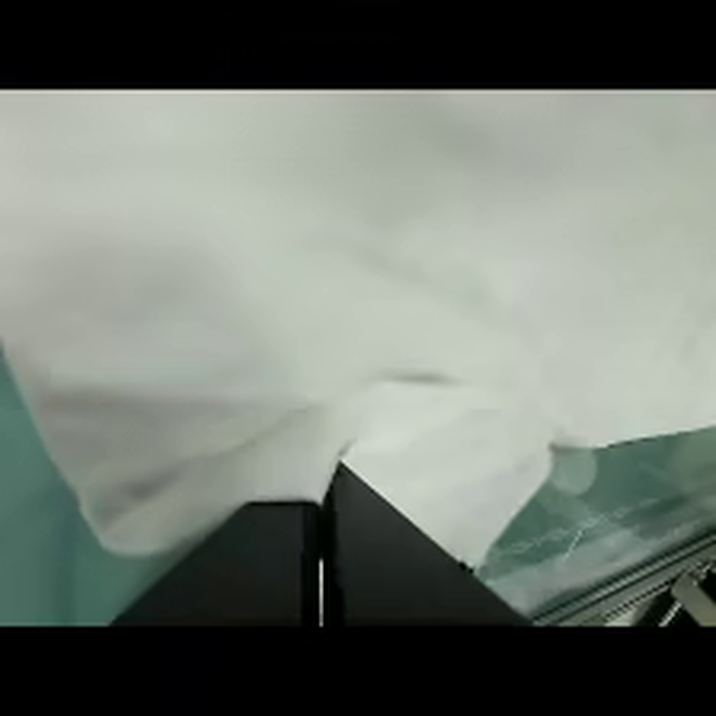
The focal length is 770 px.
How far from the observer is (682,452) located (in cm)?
44.9

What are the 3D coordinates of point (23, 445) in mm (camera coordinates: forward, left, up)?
(158, 64, -16)

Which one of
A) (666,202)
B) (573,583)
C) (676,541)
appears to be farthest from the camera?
(676,541)

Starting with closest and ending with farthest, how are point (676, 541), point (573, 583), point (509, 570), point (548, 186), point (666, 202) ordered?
1. point (548, 186)
2. point (666, 202)
3. point (509, 570)
4. point (573, 583)
5. point (676, 541)

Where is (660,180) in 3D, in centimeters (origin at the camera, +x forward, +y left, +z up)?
(25.2, -10.7, 6.2)

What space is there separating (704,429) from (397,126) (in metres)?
0.358

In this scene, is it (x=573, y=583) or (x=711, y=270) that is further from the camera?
(x=573, y=583)

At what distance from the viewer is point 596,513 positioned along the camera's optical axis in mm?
415

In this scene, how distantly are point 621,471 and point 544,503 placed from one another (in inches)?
2.72

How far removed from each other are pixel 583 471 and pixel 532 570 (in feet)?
0.222

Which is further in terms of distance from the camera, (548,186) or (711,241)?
(711,241)

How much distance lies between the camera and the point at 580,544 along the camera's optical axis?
42.8 centimetres

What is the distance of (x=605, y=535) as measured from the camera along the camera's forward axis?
17.62 inches

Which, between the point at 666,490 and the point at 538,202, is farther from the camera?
the point at 666,490

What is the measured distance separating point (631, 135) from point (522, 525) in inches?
7.59

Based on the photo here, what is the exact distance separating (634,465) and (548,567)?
0.072 meters

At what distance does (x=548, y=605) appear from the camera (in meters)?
0.453

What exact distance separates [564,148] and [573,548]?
0.275 meters

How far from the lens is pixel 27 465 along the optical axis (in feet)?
0.530

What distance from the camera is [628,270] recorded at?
0.898ft

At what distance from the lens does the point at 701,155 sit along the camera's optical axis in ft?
0.850

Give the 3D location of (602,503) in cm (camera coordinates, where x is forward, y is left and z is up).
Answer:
(41.1, -14.4, -7.1)

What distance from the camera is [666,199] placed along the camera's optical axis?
0.859ft
